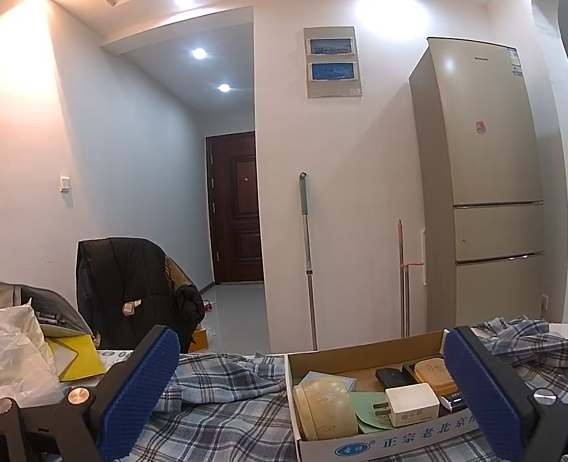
hey which is further back, the point at 334,226 or the point at 486,374 the point at 334,226
Less than 32 feet between the lens and the point at 213,221? Return a boolean. true
Roughly how far is the point at 334,226 from the point at 486,374 in the actual scene? 5.7 feet
checking depth order, the point at 346,448 or the point at 266,94 nearer the camera? the point at 346,448
What's the range from the camera to the point at 530,63? 4.3 feet
camera to the point at 114,177 distance pls 7.6 feet
